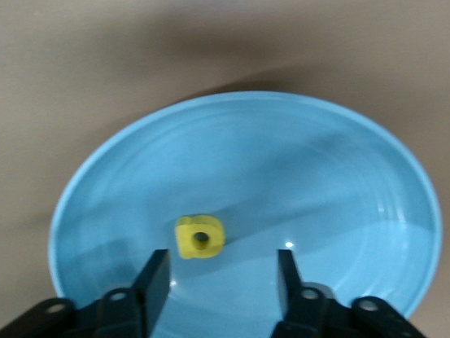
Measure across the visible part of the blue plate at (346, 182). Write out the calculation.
Real span: about 18.0 cm
Edges: (54, 214), (439, 214)
Apparent span = 439 - 54 = 385 px
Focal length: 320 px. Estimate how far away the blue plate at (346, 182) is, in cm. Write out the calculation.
Distance = focal length * real span / apparent span = 320 * 18.0 / 385 = 15.0 cm
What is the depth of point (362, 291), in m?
0.192
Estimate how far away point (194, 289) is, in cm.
18.9
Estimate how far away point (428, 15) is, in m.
0.142
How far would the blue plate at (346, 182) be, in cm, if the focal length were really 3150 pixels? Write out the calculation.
Distance = focal length * real span / apparent span = 3150 * 18.0 / 385 = 147.3 cm
